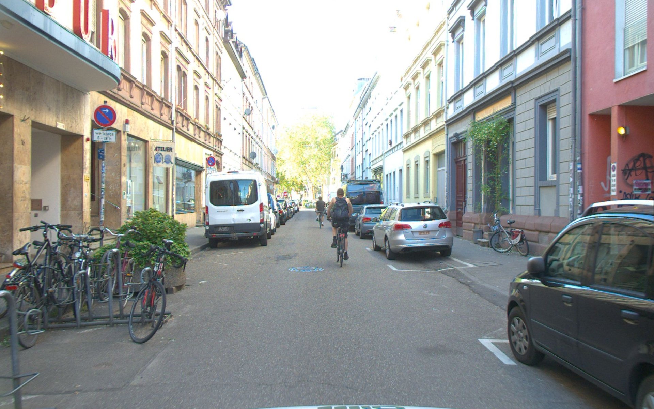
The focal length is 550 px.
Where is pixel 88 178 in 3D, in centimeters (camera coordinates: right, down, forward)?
(-637, -56, 1437)

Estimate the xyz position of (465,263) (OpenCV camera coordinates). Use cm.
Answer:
(326, 145, 1350)

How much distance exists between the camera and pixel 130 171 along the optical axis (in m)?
20.5

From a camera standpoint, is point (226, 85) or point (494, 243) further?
point (226, 85)

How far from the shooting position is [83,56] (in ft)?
36.7

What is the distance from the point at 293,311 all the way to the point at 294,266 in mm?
5108

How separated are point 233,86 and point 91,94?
29.1 metres

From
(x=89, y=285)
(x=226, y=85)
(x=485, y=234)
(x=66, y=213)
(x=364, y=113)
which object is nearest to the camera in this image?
(x=89, y=285)

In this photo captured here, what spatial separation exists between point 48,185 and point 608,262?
13.7 meters

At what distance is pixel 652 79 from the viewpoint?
9572 millimetres

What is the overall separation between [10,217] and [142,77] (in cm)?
984

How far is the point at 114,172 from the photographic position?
57.3 ft

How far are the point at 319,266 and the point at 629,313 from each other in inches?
369

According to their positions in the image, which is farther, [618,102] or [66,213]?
[66,213]

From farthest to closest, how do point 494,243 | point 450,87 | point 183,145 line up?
point 183,145, point 450,87, point 494,243

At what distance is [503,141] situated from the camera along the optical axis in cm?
1667

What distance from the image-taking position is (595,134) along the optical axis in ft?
38.4

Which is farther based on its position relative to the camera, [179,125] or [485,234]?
[179,125]

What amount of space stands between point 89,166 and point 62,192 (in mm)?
918

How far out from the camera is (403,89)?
35096 mm

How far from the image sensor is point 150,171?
2048 cm

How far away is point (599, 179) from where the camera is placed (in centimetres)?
1169

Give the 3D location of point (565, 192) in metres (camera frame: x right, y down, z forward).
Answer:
(5.44, -0.20, 12.82)
